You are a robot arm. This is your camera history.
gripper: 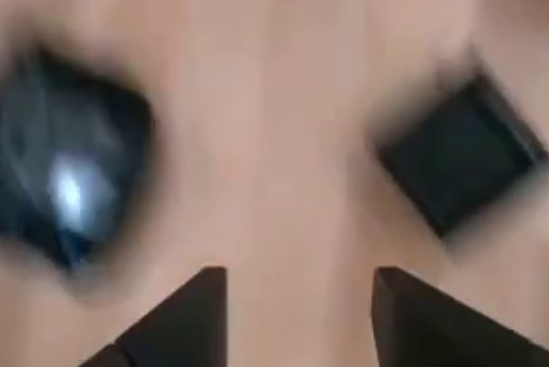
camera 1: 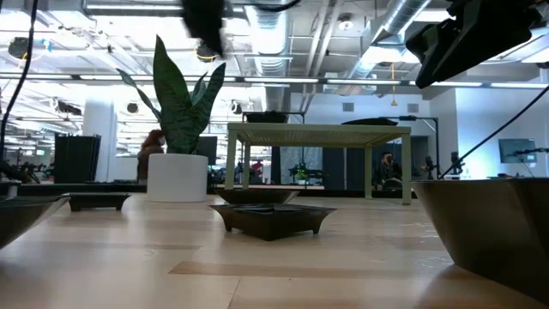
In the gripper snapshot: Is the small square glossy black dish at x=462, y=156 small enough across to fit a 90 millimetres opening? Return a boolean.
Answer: true
